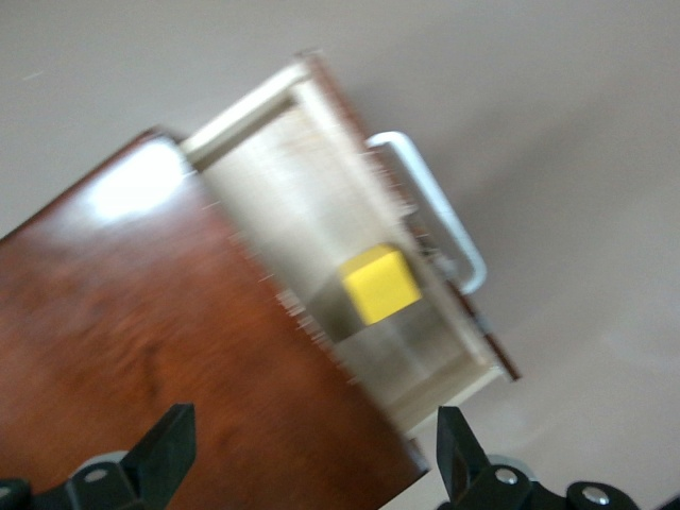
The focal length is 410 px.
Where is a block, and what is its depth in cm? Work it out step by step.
Position in the image: (377, 285)
Opposite edges: (350, 297), (408, 268)
Size in the image = √((408 − 350)² + (297 − 268)²) = 65 px
True size ≈ 6.1 cm
Depth = focal length × true size / size in the image = 410 × 6.1 / 65 = 38.5 cm
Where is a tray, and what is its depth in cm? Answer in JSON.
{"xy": [287, 192], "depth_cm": 48.6}
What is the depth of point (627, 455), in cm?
63.3
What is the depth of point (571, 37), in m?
0.495
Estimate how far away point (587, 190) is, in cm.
53.6
